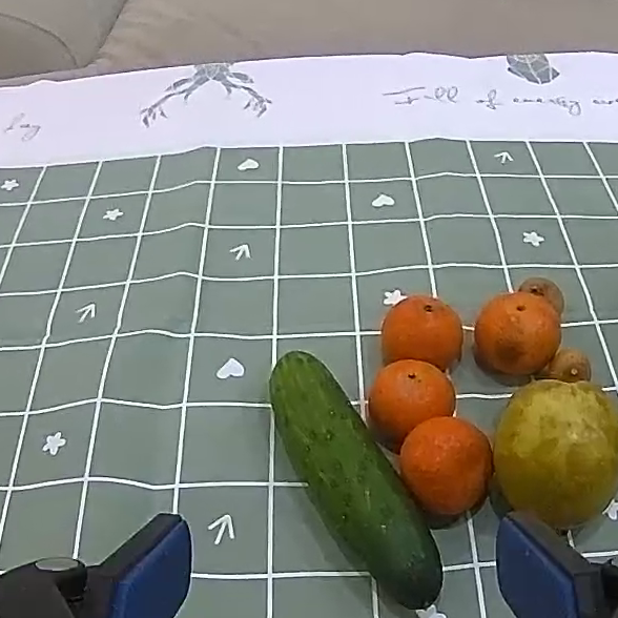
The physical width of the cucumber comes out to 1.5 inches.
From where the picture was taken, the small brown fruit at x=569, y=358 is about 16.0 inches away.
